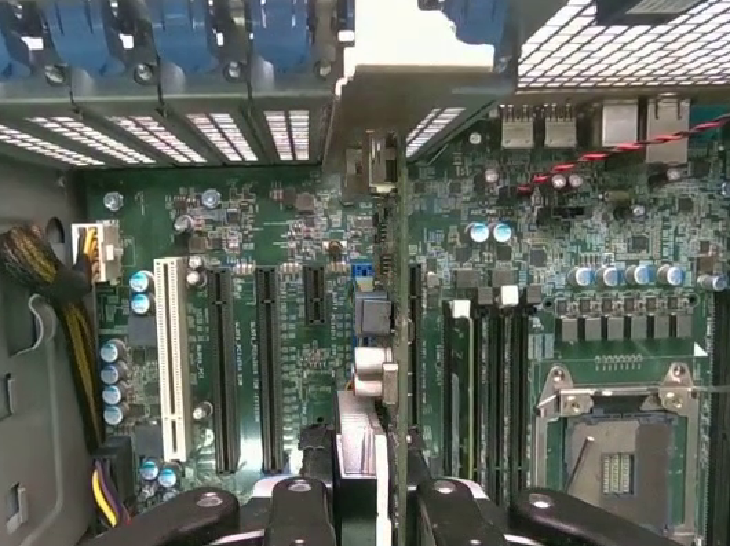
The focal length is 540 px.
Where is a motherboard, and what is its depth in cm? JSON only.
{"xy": [565, 290], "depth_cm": 24.1}
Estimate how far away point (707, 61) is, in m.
0.170
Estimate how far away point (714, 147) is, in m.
0.238
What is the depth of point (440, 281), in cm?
23.9
